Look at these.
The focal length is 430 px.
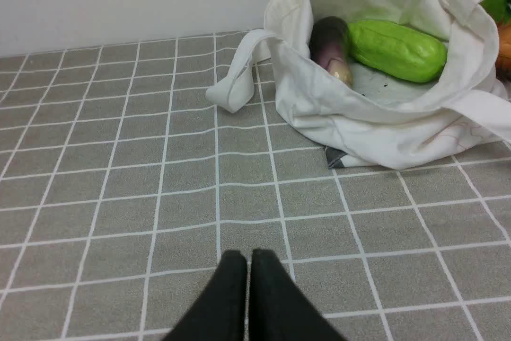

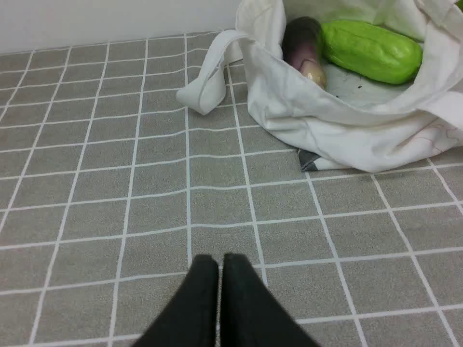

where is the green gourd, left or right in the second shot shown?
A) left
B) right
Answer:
B
